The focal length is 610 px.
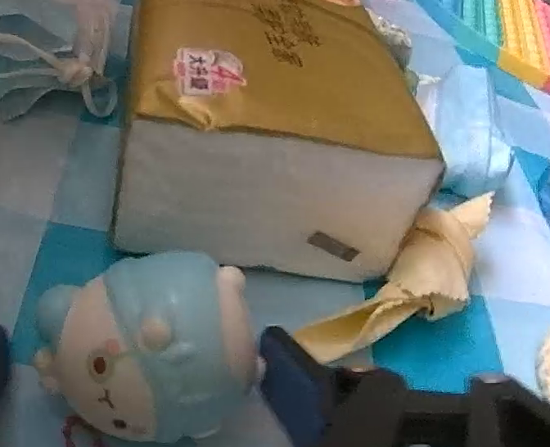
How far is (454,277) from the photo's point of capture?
0.200 m

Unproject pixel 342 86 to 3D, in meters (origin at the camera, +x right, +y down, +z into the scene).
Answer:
(0.022, -0.042, 0.187)

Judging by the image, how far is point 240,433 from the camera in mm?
163

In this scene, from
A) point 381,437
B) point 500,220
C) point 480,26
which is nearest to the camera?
point 381,437

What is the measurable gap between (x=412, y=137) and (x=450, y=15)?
0.932 feet

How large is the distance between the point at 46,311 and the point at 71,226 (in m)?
0.067

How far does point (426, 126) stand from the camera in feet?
0.619

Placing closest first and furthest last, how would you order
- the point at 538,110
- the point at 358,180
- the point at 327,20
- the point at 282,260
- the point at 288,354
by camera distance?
the point at 288,354 < the point at 358,180 < the point at 282,260 < the point at 327,20 < the point at 538,110

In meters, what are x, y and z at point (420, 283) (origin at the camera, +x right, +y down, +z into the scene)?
(0.047, 0.019, 0.192)

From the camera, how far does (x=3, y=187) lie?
0.198 metres

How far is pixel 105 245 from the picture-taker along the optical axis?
7.68 inches

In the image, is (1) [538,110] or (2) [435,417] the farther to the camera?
(1) [538,110]

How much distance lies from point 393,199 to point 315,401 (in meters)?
0.094

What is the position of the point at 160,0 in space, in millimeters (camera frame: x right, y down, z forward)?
(-37, -76, 196)

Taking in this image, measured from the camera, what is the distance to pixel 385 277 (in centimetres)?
21.7

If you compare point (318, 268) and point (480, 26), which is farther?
point (480, 26)

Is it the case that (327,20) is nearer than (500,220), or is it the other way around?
(327,20)

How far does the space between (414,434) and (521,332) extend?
15.2 centimetres

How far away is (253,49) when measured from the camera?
0.187m

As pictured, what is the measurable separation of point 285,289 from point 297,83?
0.068 meters

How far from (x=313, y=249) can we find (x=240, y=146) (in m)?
0.048

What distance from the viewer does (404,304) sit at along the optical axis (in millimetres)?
190

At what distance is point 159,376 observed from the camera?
0.125 meters
